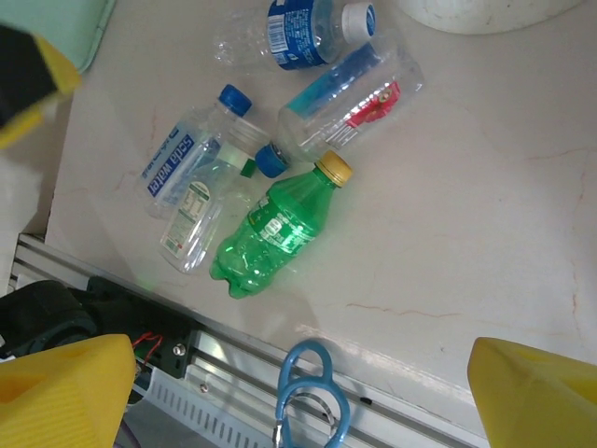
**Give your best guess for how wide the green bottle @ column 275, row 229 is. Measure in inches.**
2.1 in

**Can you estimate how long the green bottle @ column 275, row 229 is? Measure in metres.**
Somewhere around 0.151 m.

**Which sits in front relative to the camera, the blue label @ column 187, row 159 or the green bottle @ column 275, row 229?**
That's the green bottle.

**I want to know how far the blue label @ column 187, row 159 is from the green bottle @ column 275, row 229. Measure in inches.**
~5.2 in

